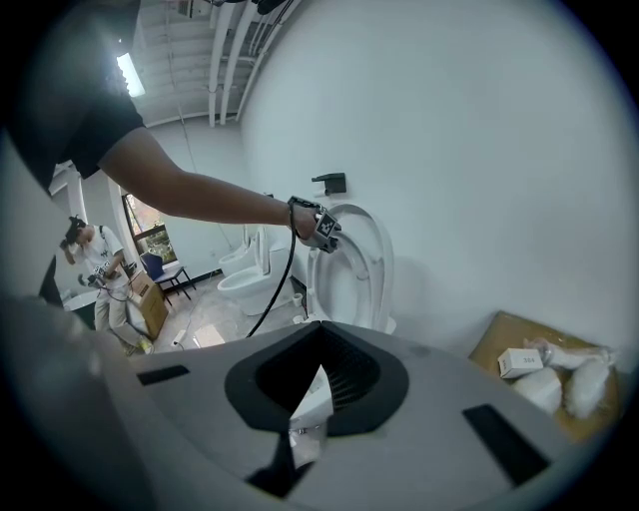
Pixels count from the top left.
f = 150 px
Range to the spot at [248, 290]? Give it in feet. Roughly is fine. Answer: 4 feet
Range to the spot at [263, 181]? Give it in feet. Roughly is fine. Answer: 6 feet
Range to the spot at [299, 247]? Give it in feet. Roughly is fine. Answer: 5 feet
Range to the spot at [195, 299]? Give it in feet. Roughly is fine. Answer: 6 feet
